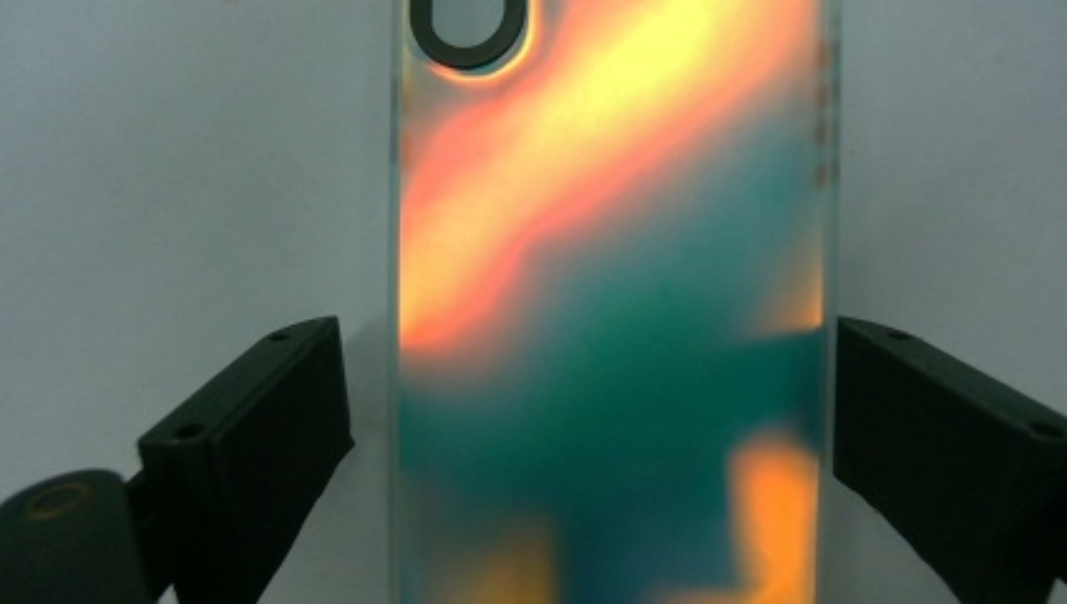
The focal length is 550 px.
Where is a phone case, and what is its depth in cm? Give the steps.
Position in the image: (617, 159)
Edge pixels: (398, 302), (826, 302)
Apparent size = 826 - 398 = 428 px
True size: about 7.5 cm
Distance = focal length * true size / apparent size = 550 * 7.5 / 428 = 9.6 cm
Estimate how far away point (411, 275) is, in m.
0.102
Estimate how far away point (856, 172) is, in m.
0.099
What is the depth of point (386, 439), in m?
0.100
